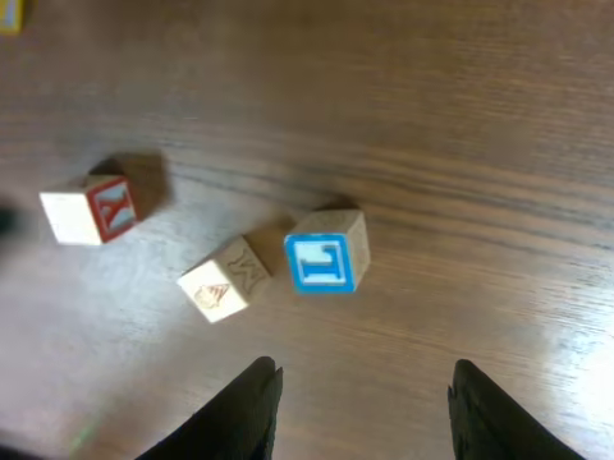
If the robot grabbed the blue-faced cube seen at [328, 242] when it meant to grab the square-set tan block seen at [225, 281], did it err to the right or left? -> Right
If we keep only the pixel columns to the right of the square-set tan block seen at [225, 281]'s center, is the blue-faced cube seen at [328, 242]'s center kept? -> Yes
